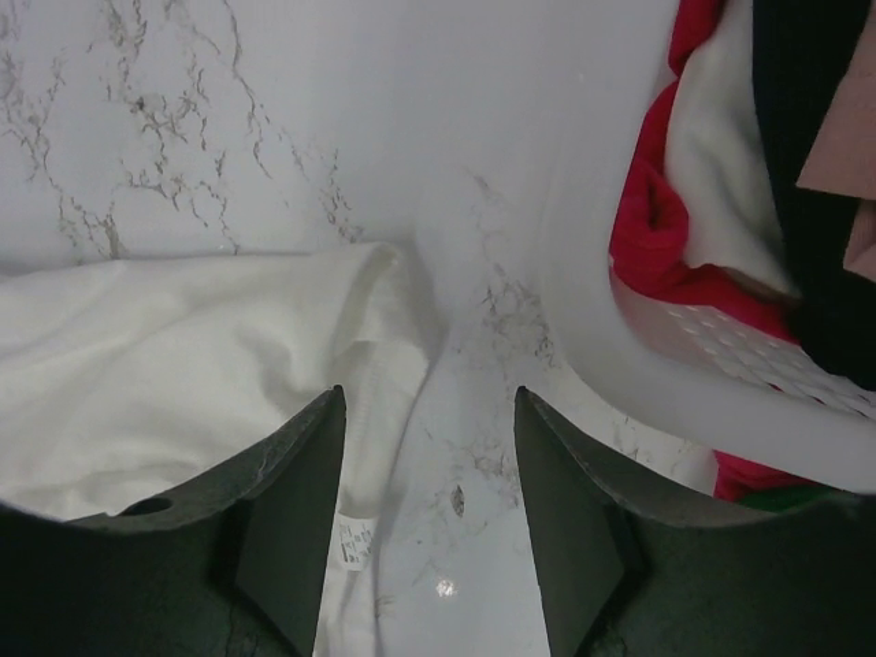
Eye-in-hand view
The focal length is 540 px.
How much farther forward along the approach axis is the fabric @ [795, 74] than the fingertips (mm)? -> Approximately 56 mm
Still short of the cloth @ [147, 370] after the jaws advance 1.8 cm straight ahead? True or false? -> True
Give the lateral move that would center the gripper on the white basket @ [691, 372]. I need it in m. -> Right: 0.05 m
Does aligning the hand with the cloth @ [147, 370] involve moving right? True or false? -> False
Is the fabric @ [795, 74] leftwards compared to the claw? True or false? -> False
